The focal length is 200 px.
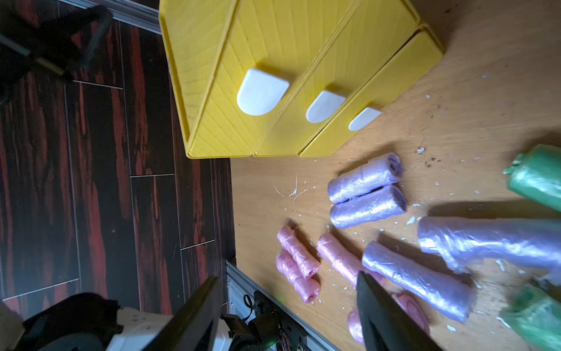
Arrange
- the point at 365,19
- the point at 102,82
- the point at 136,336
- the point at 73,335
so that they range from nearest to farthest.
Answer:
the point at 365,19
the point at 73,335
the point at 136,336
the point at 102,82

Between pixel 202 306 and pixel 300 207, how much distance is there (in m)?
0.323

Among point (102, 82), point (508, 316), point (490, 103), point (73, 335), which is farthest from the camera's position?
point (102, 82)

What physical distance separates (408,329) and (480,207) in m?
0.208

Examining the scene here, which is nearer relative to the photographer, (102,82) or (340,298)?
(340,298)

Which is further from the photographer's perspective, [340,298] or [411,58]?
[340,298]

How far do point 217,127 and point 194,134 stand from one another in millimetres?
21

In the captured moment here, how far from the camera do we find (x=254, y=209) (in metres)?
0.542

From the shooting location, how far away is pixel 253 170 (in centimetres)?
53.7

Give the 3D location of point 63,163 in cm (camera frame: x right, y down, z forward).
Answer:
(-53.1, -2.4, 47.1)

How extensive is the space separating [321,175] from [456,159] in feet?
0.606

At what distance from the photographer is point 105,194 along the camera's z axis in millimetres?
520

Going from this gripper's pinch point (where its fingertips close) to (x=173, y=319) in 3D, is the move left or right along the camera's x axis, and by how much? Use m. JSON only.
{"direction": "left", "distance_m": 0.041}

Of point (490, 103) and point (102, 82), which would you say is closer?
point (490, 103)

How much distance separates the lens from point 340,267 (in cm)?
29.1

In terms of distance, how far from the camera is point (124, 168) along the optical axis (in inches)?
21.28

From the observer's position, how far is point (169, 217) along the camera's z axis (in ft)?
2.003

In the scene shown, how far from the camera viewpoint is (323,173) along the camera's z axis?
13.71 inches

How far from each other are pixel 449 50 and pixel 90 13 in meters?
0.421

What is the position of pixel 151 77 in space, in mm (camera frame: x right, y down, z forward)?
(-384, -259, 566)

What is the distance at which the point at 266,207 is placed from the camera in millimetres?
499

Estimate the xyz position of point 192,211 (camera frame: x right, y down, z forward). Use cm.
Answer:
(-30.5, 11.8, 65.3)

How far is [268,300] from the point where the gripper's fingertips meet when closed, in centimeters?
48.5

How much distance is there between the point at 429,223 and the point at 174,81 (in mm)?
309

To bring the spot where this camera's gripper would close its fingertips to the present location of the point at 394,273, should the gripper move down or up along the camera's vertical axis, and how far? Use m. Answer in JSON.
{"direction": "down", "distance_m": 0.058}

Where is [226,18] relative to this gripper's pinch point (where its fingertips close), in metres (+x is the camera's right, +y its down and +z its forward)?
(-0.032, -0.130, 0.012)

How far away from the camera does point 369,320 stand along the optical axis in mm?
84
